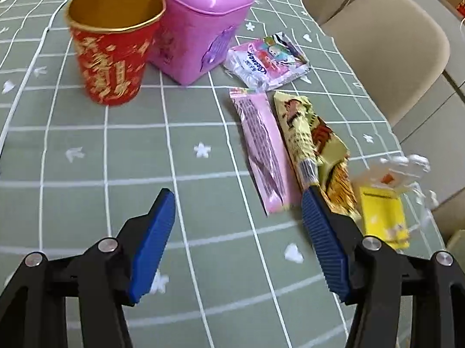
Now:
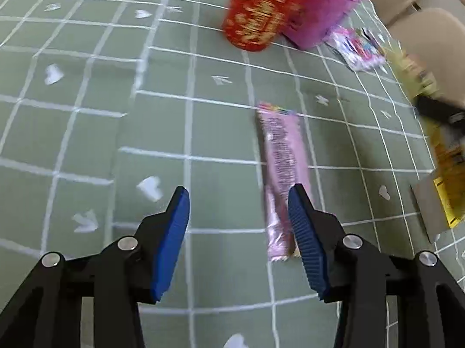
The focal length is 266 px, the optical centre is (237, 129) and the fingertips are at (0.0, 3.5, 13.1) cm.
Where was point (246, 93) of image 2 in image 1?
[102, 164]
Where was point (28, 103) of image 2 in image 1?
out of view
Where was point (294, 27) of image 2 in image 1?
[167, 62]
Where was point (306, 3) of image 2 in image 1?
[168, 31]
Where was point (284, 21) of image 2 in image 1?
[132, 66]
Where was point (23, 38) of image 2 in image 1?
out of view
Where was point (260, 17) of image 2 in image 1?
[102, 71]
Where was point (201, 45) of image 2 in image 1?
[60, 112]
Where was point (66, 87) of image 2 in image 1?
out of view
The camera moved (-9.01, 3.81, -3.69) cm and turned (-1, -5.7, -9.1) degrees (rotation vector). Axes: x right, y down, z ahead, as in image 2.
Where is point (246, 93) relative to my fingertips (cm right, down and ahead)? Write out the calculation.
In image 1: (102, 164)
Lens distortion: too large to triangulate
Depth ≈ 21.6 cm
Right of the camera = (x - centre x) · depth / focal length = (246 - 237) · 21.6 / 266 = 0.7 cm
Down from the camera = (y - centre y) · depth / focal length = (93 - 129) · 21.6 / 266 = -2.9 cm
From the fingertips = (right, down, depth) - fingertips = (0.7, -2.9, 21.6) - (0.0, 3.5, 13.1) = (0.7, -6.4, 8.5) cm
Between the fingers? no
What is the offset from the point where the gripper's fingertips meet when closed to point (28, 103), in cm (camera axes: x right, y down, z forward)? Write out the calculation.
In image 1: out of view, so can't triangulate
Depth ≈ 14.4 cm
Right of the camera ≈ -14.7 cm
Down from the camera ≈ -1.8 cm
From the fingertips = (right, down, depth) - fingertips = (-14.7, -1.8, 14.4) - (0.0, 3.5, 13.1) = (-14.7, -5.3, 1.3) cm
Between the fingers? no
